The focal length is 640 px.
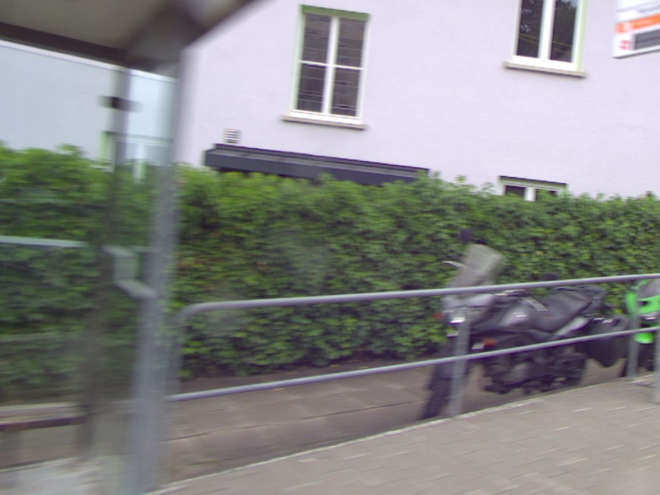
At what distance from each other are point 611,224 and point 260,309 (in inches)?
188

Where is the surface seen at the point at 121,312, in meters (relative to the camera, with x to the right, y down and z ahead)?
(-1.84, 0.55, 5.99)

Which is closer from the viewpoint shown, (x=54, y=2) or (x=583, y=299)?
(x=54, y=2)

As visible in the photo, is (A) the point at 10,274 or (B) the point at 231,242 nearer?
(A) the point at 10,274

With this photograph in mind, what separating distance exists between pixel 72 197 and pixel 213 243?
49.1 inches

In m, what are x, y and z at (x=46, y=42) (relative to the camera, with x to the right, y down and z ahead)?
(-1.52, -1.07, 3.62)

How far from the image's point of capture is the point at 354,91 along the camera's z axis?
11659 millimetres

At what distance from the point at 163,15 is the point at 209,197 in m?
3.56

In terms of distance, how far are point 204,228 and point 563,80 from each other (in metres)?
6.10

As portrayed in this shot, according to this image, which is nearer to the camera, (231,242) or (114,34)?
(114,34)

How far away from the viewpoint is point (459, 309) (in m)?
4.13

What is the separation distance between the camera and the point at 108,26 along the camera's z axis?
3503mm

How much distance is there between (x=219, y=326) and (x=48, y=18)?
3352 millimetres

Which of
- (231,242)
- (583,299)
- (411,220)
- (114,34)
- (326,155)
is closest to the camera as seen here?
(114,34)

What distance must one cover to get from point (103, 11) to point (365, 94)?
648cm

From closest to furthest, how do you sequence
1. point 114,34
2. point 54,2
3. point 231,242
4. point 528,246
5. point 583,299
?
point 54,2 → point 114,34 → point 583,299 → point 231,242 → point 528,246

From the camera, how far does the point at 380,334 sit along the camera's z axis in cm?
692

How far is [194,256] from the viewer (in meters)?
6.21

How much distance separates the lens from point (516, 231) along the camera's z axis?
7436 millimetres

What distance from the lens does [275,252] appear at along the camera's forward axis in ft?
20.9

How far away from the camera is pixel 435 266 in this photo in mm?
7074

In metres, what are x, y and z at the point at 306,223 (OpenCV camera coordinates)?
(-0.22, -0.23, 6.43)

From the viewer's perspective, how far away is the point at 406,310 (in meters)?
6.94
